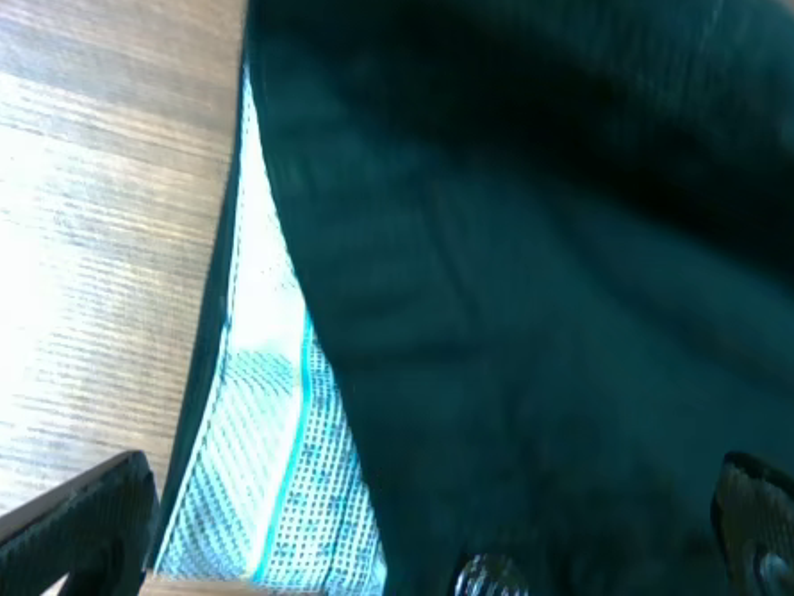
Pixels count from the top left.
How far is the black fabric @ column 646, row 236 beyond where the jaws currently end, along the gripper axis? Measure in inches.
4.7

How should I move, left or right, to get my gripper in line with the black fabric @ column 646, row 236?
right

